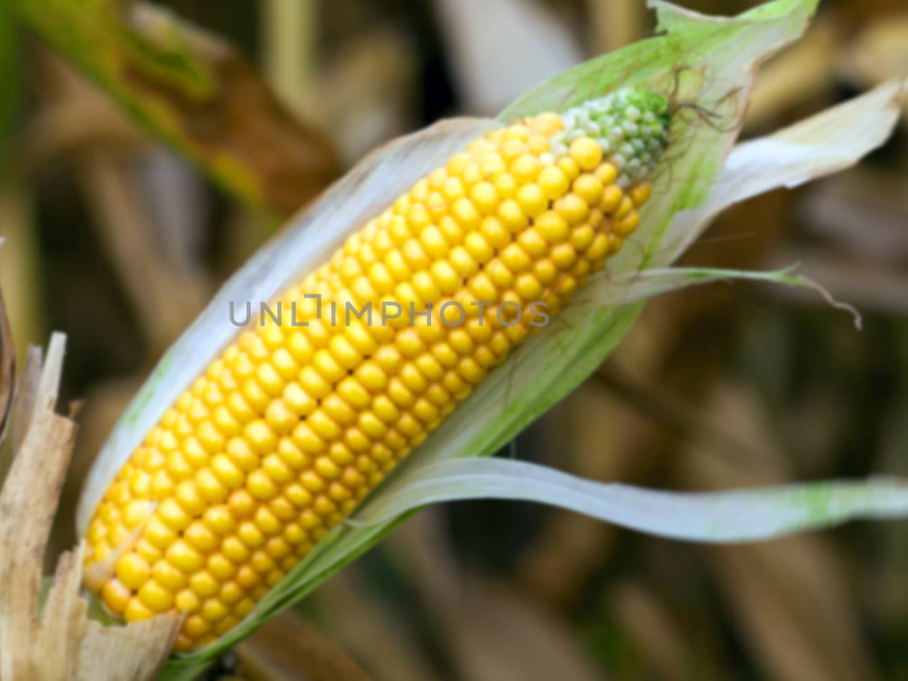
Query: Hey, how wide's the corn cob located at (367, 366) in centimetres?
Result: 4.6
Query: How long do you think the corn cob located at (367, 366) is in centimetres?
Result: 17.5
